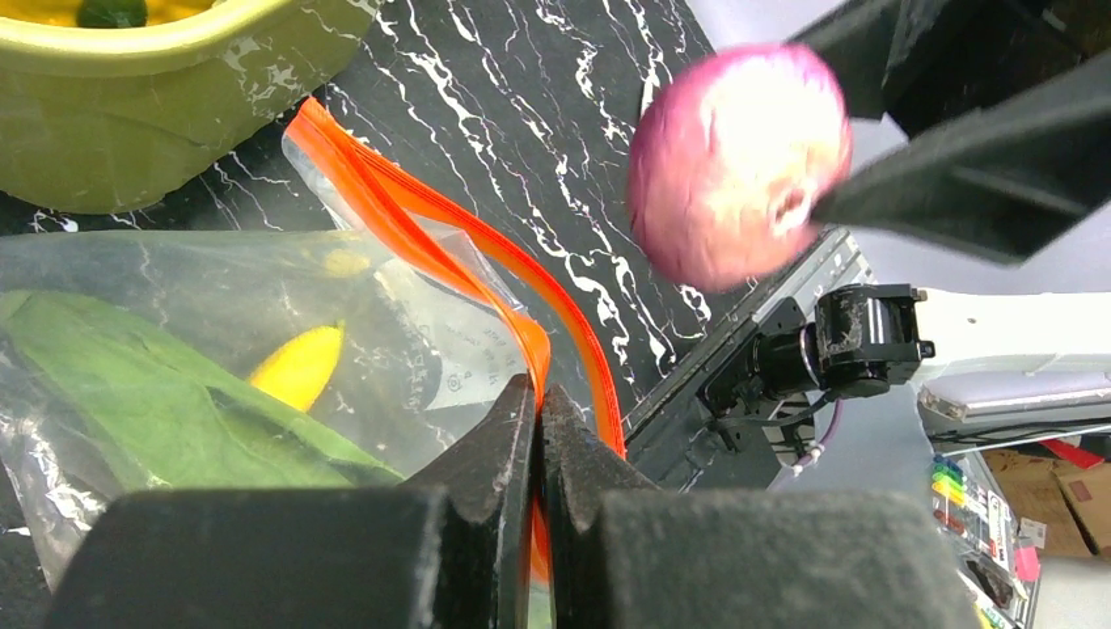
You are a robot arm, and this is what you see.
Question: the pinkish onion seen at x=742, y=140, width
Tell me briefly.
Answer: About 0.063 meters.

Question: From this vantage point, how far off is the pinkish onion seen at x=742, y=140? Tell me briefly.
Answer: Around 0.148 meters.

